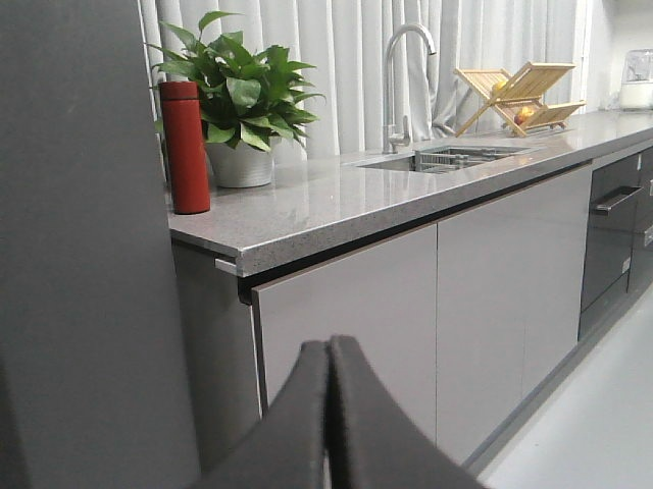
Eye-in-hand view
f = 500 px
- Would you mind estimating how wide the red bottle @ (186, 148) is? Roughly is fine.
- 6 centimeters.
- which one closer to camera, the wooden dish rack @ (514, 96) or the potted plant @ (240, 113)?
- The potted plant.
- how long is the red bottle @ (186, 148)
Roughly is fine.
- 22 centimeters.
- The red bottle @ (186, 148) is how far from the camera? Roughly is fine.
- 84 centimeters.
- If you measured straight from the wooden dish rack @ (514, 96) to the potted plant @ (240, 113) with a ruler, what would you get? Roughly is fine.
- 147 centimeters.
